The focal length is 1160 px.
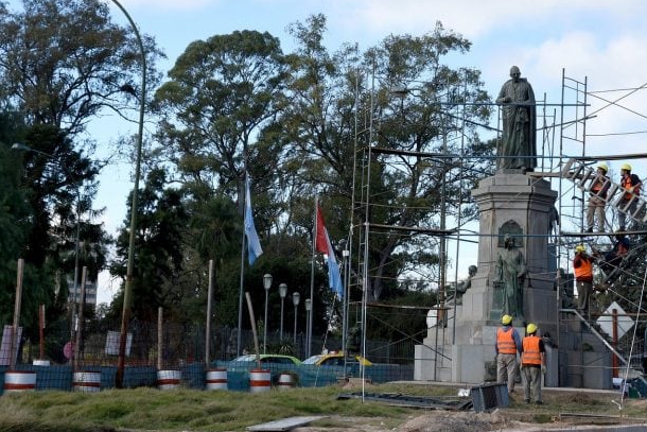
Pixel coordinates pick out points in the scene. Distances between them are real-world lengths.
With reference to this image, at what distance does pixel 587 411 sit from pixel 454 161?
3050cm

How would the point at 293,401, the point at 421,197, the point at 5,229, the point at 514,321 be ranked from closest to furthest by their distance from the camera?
the point at 293,401 → the point at 514,321 → the point at 5,229 → the point at 421,197

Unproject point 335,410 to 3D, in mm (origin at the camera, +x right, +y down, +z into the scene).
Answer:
(177, 2818, 16851)

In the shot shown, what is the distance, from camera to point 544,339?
82.5ft

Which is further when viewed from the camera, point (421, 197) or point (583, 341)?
point (421, 197)

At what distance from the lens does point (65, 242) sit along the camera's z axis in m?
59.1

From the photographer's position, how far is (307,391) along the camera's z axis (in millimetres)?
22819

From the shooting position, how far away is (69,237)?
194ft

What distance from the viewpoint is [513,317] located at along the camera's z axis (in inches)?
986

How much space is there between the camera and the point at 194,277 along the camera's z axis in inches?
2723

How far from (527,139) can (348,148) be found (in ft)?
88.2

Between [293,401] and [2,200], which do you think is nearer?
[293,401]

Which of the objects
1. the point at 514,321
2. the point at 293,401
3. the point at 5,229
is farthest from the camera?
the point at 5,229

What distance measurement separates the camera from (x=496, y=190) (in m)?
27.2

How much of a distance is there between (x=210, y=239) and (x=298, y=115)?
7.94 meters

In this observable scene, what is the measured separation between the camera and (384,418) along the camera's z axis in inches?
638

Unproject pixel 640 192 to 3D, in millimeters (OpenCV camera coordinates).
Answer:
(7270, -535, 26498)

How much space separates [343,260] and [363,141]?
5611mm

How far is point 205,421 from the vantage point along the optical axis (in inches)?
576

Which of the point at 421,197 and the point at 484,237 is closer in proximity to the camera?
the point at 484,237

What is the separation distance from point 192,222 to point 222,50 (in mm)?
10361

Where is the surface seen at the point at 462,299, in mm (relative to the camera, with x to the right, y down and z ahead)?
(3280, 1970, 27223)

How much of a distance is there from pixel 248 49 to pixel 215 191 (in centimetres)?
814
